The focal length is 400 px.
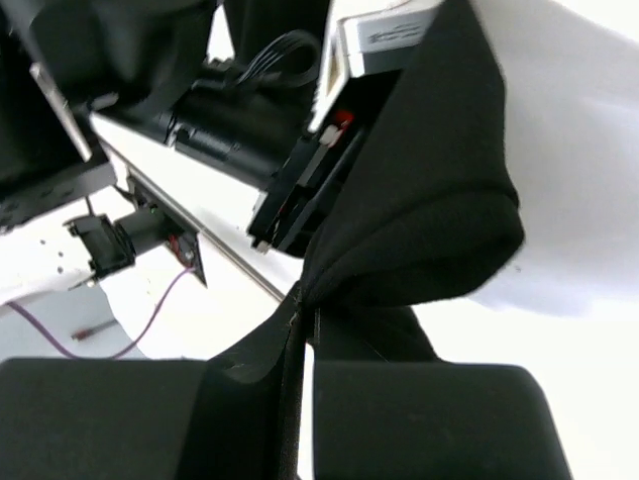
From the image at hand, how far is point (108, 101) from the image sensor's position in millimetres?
176

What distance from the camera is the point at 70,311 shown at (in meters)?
2.15

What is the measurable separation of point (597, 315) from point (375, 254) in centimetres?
16.0

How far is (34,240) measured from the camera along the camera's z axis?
450mm

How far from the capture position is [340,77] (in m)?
0.17

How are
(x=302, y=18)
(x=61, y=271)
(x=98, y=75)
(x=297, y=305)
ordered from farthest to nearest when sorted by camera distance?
(x=61, y=271), (x=302, y=18), (x=98, y=75), (x=297, y=305)

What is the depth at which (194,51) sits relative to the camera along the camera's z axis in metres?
0.16

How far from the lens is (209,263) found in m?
0.55

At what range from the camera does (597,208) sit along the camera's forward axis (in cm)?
18.0

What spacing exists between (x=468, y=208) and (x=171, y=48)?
120 millimetres

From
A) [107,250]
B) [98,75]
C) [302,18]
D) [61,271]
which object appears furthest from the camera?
[107,250]

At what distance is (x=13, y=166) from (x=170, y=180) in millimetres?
386

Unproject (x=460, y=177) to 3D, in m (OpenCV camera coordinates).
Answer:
(0.043, -0.019, 0.118)

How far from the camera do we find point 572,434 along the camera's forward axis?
249mm

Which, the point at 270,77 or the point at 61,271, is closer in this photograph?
the point at 270,77

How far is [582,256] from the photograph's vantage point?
0.20 metres

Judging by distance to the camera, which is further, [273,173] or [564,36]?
[273,173]

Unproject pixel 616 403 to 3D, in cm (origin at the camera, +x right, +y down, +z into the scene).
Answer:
(16.8, 9.3, 21.8)

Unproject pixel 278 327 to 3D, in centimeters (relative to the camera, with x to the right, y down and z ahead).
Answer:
(-1.0, 2.2, 9.8)

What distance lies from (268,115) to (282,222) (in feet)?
0.20

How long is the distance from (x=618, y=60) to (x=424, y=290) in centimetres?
12.3

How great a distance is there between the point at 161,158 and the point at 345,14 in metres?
0.42

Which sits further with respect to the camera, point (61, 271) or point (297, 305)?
point (61, 271)
